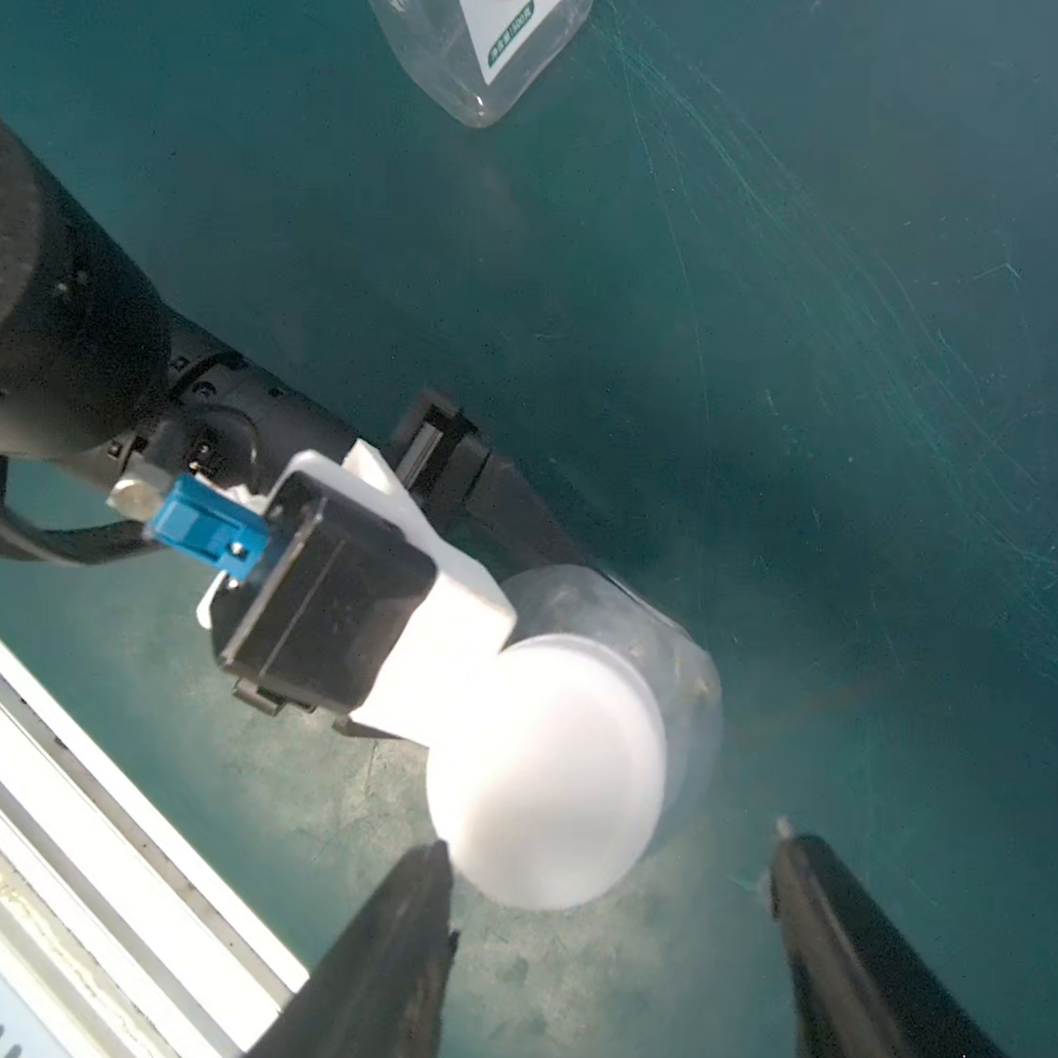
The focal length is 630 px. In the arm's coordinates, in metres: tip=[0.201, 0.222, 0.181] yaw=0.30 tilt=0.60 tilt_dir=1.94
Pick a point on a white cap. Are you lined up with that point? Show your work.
White cap: at (547, 772)
Spot straight below the gripper: (608, 856)
Offset right in the picture ≈ -0.010 m
Offset up in the picture ≈ 0.014 m
Picture right, in the arm's axes = (cos(yaw), sin(yaw)) = (cos(0.30), sin(0.30)) = (0.955, 0.296)
Picture up, in the arm's axes = (-sin(yaw), cos(yaw)) = (-0.296, 0.955)
Move = offset right × picture right + offset up × picture up = -0.010 × (0.955, 0.296) + 0.014 × (-0.296, 0.955) = (-0.014, 0.010) m
Goal = tip + move = (0.201, 0.222) + (-0.014, 0.010) = (0.187, 0.232) m
Length of the move = √((-0.014)² + 0.010²) = 0.017 m
Lined up (within 0.02 m)? 0.017 < 0.02, so yes
